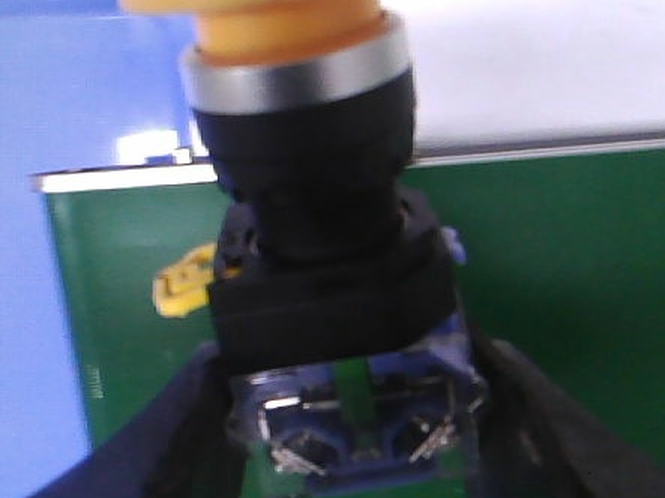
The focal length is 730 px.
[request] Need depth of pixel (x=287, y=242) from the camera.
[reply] 0.101 meters
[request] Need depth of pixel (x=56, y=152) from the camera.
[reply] 0.263 meters
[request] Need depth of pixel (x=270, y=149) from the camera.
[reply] 0.092 meters
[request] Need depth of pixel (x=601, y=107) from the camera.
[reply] 0.244 meters
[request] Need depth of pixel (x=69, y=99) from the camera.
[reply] 0.259 meters
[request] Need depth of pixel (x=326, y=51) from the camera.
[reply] 0.088 meters
